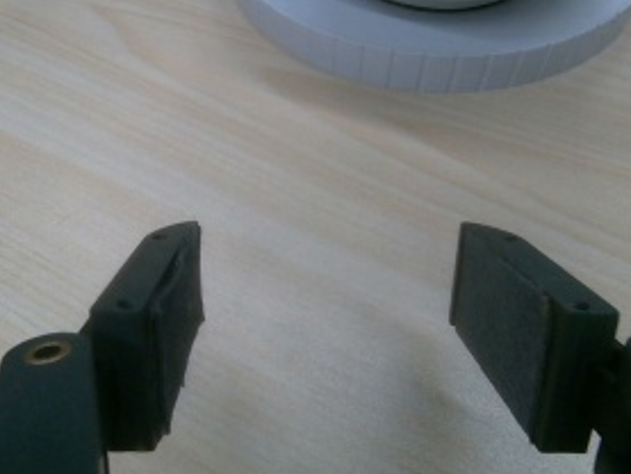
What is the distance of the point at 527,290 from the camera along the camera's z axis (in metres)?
0.078

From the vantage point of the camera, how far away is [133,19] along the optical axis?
19.5cm

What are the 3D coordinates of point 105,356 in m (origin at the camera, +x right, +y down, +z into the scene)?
(-0.028, 0.016, 0.065)

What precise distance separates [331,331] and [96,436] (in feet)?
0.272

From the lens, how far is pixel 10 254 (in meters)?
0.141

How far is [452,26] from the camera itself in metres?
0.167

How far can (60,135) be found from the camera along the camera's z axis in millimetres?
163

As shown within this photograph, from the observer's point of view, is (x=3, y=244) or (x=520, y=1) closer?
(x=3, y=244)

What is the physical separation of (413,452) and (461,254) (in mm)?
48

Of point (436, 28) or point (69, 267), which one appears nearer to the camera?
point (69, 267)

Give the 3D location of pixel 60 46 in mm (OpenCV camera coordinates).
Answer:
(-101, -76, 187)

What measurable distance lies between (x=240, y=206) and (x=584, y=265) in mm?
96

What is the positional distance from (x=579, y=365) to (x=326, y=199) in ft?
0.291

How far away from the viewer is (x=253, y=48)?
0.602 feet

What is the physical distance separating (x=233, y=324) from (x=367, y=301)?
3.6 cm

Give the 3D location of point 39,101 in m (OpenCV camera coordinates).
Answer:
(-0.101, -0.049, 0.172)

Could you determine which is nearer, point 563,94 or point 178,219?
point 178,219

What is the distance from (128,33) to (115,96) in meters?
0.036

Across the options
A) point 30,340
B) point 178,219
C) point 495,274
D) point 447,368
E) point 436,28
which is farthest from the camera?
point 436,28

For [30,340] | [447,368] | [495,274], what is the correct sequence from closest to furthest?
[30,340], [495,274], [447,368]

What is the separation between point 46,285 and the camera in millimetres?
135

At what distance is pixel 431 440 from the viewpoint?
0.115 metres

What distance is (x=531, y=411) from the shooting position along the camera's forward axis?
0.252 feet
